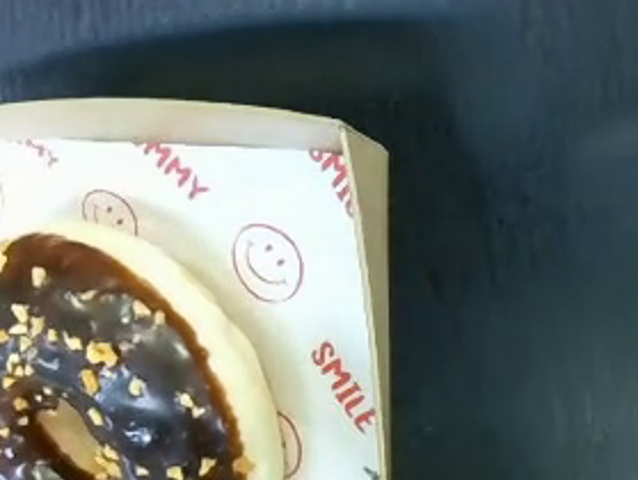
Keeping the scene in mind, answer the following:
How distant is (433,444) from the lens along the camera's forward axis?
22.8 cm

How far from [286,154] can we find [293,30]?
6.3 cm

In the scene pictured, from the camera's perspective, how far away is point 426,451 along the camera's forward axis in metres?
0.229

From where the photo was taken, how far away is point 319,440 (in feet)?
0.525

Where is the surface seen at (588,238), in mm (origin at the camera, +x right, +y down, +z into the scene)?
(68, -1, 201)

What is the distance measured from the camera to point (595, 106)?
19.1 cm

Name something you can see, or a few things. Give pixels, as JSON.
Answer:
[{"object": "boxed chocolate donut", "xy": [97, 417]}]

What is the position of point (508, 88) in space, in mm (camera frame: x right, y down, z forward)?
(45, -37, 193)

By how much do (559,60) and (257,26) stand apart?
7.3cm

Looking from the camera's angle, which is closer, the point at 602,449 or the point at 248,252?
the point at 248,252

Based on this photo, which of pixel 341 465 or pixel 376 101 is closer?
pixel 341 465

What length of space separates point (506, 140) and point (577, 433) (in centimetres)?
8.5

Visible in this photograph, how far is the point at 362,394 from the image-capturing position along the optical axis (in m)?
0.154

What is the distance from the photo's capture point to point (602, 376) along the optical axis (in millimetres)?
212

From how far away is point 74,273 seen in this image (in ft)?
0.502

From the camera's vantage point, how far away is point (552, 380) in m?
0.215

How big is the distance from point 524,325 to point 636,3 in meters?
0.087
